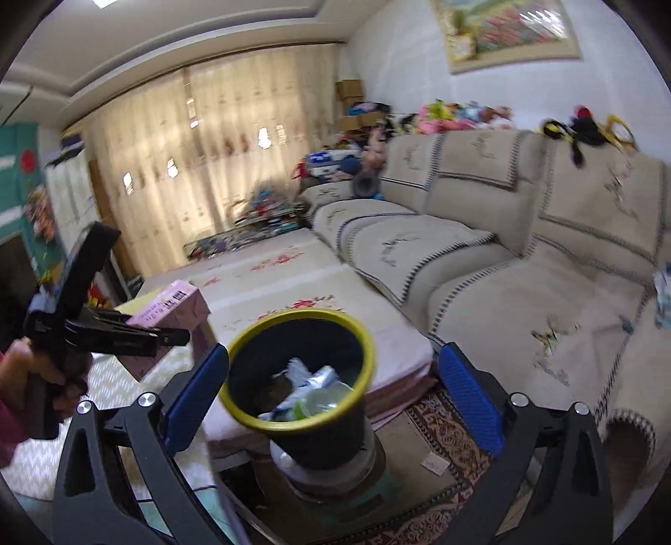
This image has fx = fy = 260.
How far do you reckon the bin at (302, 369) is from pixel (246, 156)? If it isn't there, say "null". Answer: 2.70 m
Give me the depth of the carton at (167, 310). If it isn't there, say "null". Answer: 0.23 m
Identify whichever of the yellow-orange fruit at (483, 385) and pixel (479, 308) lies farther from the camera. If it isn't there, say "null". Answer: null
